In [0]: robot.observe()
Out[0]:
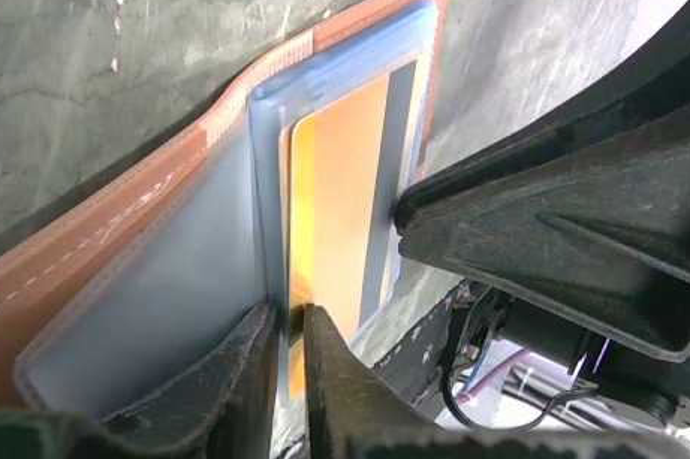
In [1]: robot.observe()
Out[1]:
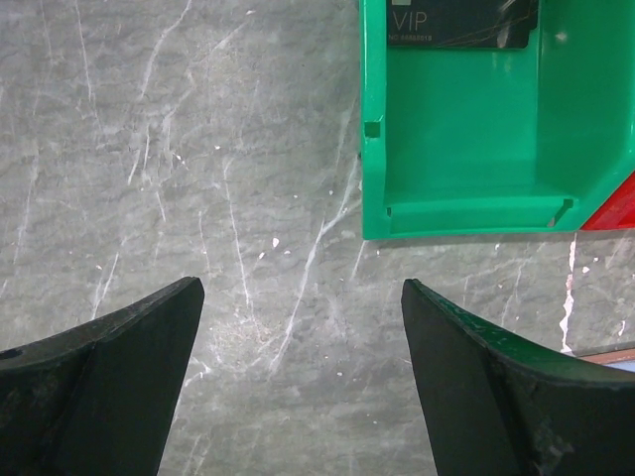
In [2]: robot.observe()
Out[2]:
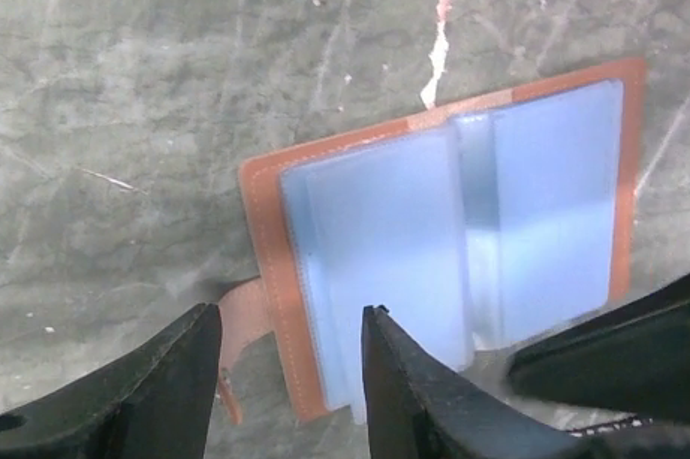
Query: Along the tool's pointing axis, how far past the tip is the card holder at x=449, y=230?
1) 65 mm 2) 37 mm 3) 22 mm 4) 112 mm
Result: 1
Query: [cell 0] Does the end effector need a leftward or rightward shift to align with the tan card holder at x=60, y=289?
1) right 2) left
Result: 2
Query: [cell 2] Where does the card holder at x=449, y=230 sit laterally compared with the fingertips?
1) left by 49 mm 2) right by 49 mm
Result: 2
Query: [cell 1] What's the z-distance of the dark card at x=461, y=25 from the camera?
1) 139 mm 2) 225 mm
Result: 2
